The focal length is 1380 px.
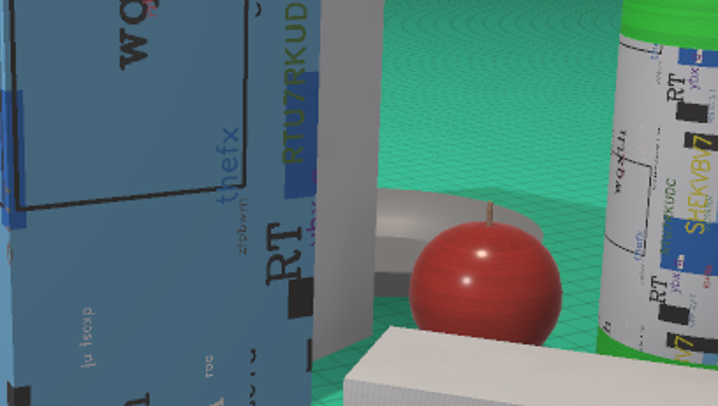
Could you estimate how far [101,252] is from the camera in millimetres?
271

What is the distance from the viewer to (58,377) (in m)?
0.273

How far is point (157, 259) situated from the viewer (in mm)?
278

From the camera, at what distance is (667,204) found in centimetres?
48.2

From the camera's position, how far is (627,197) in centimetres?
49.6

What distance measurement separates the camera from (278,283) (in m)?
0.294

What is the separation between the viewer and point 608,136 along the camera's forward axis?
1.084 m
